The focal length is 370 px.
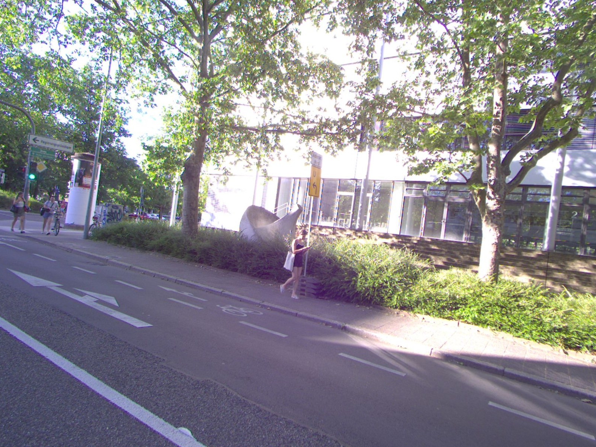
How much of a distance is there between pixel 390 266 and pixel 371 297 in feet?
2.78

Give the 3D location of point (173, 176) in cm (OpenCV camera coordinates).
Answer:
(-545, -197, 1631)

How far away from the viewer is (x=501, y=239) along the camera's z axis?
7786mm

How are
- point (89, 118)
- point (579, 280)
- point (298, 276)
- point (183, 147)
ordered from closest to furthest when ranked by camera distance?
point (298, 276), point (579, 280), point (183, 147), point (89, 118)

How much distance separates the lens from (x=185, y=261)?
12442 millimetres

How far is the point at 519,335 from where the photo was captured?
6.98 m

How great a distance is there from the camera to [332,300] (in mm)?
9042

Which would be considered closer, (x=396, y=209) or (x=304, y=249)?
(x=304, y=249)

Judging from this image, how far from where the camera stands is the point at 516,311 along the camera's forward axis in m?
7.08

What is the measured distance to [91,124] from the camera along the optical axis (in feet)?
136

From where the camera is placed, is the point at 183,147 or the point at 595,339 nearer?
the point at 595,339

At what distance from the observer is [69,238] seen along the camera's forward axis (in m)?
15.8

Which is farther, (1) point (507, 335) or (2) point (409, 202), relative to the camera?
(2) point (409, 202)

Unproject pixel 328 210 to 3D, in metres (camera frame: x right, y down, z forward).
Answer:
(2.82, -1.12, 33.54)

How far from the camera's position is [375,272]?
8753 millimetres

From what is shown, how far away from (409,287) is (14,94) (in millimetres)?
37742

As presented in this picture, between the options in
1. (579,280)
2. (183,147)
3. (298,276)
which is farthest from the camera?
(183,147)

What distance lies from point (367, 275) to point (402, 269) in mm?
935

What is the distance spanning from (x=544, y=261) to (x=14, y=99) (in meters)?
40.7

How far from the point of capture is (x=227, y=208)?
2984 cm

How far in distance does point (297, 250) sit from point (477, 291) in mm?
4091

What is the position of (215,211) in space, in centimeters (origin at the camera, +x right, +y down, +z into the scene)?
(-683, -95, 3060)

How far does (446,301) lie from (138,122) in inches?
457
